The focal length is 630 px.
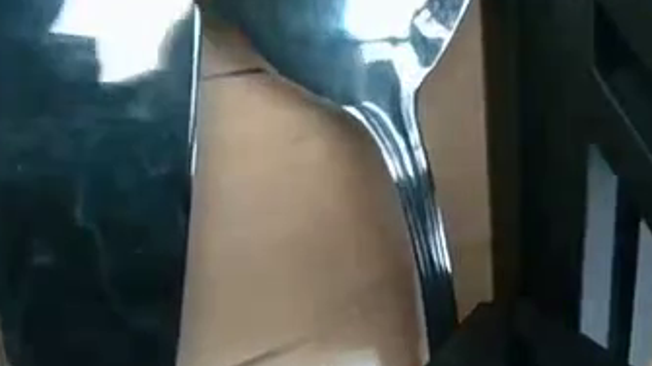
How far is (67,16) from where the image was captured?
2.67 inches

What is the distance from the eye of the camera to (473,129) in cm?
9.7

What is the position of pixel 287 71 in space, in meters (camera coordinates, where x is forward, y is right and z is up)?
(0.078, -0.004, 0.013)

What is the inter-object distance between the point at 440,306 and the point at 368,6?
0.149ft

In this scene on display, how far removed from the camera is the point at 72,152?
0.071 meters

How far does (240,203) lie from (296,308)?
0.060 feet

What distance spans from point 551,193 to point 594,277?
14mm

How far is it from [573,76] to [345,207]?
3.6cm

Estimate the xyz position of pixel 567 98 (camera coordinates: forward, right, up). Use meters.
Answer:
(0.083, 0.033, 0.012)

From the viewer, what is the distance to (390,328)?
0.325 ft

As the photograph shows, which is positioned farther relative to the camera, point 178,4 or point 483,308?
point 483,308

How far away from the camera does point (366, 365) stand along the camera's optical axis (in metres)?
0.099

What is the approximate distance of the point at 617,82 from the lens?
0.076 meters

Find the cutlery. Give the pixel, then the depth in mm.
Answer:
(78, 156), 72 mm

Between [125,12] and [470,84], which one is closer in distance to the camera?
[125,12]

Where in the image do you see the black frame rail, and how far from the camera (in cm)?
(594, 117), 8.0 cm

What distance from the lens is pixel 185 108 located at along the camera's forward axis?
0.074 metres

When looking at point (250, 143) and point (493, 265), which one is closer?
point (250, 143)

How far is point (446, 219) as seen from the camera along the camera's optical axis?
99 millimetres
